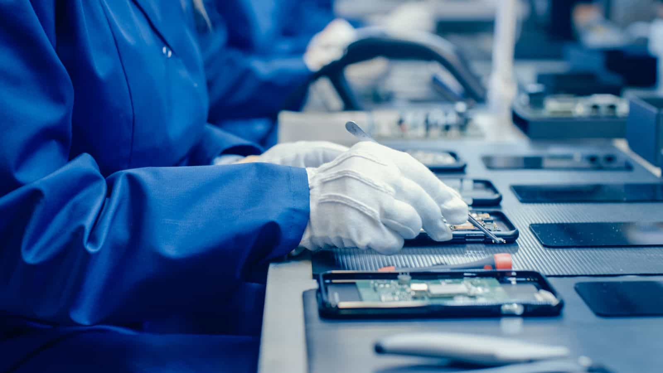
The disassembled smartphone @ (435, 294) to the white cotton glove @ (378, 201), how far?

3.6 in

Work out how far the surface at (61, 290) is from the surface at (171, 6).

13.7 in

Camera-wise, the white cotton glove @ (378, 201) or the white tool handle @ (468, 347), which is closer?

The white tool handle

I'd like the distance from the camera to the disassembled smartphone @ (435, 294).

25.2 in

